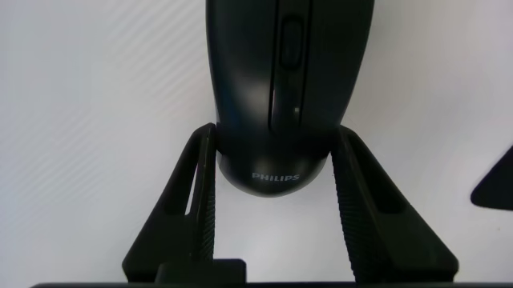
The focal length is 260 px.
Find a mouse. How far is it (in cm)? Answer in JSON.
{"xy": [285, 44], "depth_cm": 8.6}
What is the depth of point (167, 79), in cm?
15.0
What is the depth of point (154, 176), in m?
0.188
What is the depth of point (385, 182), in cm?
8.8
